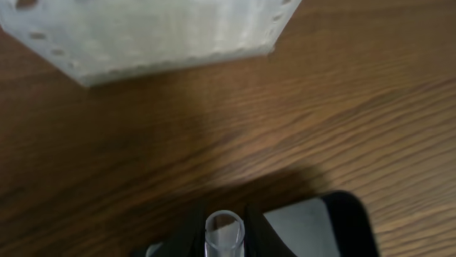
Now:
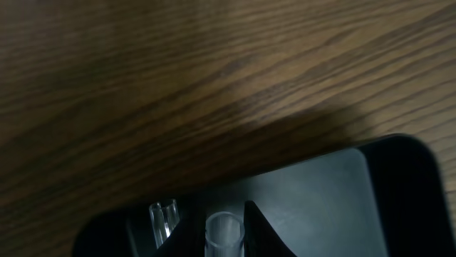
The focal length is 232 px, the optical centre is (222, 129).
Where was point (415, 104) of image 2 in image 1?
[358, 165]
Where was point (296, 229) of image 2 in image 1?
out of view
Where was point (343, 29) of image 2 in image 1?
[304, 112]
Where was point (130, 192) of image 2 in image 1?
[149, 233]
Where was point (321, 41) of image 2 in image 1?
[290, 120]
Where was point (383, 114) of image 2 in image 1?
[336, 172]
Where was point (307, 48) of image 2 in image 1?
[280, 125]
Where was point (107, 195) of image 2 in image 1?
[131, 236]
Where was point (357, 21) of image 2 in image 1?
[314, 106]
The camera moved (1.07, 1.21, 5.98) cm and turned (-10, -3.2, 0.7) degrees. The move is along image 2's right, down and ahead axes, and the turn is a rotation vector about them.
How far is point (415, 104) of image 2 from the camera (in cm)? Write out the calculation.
Same point in image 1: (358, 165)
Lens distortion: small
Corrected for the turn = (358, 165) rotated by (10, 3.2, -0.7) degrees = (375, 123)
Disparity in x = 375 - 415 = -40 px
Pixels from centre = 375 - 222 = 153 px
Depth = (focal length * move right - pixels from centre * move ahead) / disparity = (232 * 1.07 - 153 * 5.98) / (-40) = (248.24 - 914.94) / (-40) = -666.7 / (-40) = 16.7 cm
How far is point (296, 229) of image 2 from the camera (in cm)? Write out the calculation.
Same point in image 1: out of view, so can't triangulate
Depth ≈ 15.6 cm
